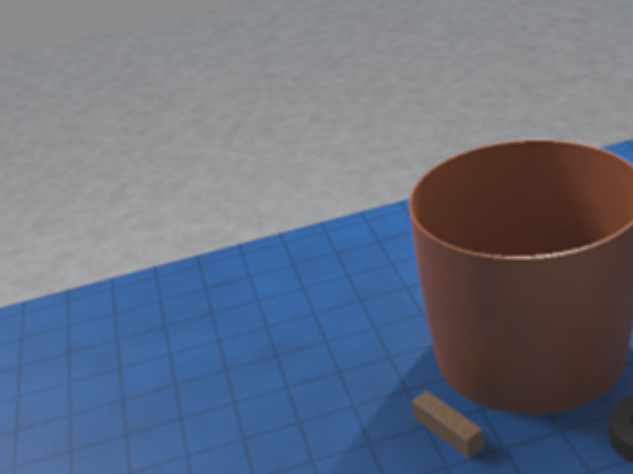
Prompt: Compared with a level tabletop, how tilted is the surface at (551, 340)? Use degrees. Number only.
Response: 87

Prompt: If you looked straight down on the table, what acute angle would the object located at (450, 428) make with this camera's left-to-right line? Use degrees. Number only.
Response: 54

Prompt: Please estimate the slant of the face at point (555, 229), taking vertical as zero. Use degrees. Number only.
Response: 3

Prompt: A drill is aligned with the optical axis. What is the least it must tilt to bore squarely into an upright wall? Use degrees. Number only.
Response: 31

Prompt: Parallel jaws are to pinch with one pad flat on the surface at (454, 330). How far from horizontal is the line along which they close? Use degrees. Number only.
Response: 3

